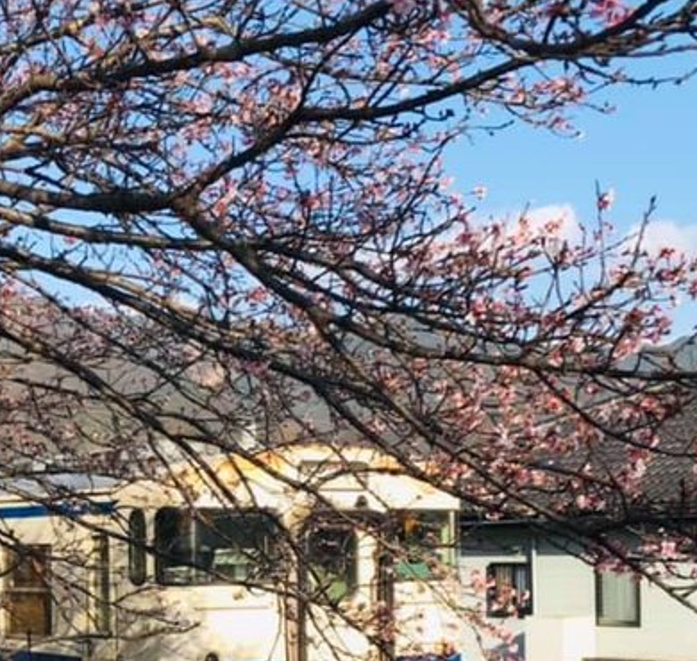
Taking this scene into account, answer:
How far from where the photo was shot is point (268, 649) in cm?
1084

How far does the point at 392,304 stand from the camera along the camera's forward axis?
4.99 m

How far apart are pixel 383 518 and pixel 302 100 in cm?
242

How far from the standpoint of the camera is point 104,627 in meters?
9.86

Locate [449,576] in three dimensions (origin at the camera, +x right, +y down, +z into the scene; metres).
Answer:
(0.40, 0.99, 6.75)

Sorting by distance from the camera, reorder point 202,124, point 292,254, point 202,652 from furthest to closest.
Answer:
point 202,652
point 202,124
point 292,254

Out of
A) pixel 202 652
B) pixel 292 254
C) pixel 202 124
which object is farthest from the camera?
pixel 202 652

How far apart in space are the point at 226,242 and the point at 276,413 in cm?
240

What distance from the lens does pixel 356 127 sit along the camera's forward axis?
204 inches

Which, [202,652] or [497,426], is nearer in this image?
[497,426]

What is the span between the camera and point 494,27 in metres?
3.98

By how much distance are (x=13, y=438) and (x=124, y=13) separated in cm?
304

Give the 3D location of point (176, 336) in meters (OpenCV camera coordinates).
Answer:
(-0.64, 0.02, 6.09)

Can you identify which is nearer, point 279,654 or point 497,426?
point 497,426

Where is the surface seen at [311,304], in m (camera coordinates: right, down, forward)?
(-0.11, -0.08, 4.86)

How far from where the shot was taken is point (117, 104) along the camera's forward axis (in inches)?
232

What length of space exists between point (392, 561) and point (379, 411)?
91.6 inches

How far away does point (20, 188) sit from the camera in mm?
5172

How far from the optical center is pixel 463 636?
16.9m

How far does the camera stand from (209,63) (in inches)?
195

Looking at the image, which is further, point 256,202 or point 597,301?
point 256,202

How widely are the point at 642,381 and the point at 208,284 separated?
201 centimetres

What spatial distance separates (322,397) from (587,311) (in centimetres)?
98
